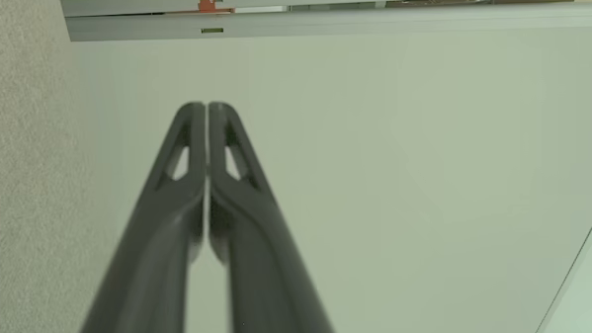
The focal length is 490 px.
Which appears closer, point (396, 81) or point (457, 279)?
point (396, 81)

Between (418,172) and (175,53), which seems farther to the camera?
(418,172)

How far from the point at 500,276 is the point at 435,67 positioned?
0.562 meters

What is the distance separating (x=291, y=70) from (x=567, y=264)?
75.8 cm

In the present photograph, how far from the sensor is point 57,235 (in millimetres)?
362

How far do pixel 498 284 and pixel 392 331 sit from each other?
25.7cm

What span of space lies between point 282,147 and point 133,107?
0.896ft

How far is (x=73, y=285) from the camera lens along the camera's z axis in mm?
402

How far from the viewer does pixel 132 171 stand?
880 millimetres

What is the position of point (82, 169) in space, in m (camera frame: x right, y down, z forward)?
(-0.198, 0.005, 0.431)

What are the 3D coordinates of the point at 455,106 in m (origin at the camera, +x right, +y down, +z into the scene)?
(0.259, -0.104, 0.867)

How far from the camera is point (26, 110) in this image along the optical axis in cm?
30.0

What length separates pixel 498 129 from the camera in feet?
2.988

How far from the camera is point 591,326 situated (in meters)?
1.291

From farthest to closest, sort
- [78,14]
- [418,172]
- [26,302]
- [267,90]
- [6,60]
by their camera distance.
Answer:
[418,172]
[267,90]
[78,14]
[26,302]
[6,60]

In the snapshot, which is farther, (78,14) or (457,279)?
(457,279)

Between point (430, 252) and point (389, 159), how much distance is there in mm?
271

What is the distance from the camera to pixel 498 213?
41.16 inches

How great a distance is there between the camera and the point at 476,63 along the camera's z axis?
0.821 meters

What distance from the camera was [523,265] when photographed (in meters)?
1.153

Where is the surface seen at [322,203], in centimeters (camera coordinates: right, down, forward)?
(4.8, 6.7, 97.7)

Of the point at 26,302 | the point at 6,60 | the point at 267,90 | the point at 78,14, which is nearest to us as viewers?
the point at 6,60

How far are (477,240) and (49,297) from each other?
91.5cm
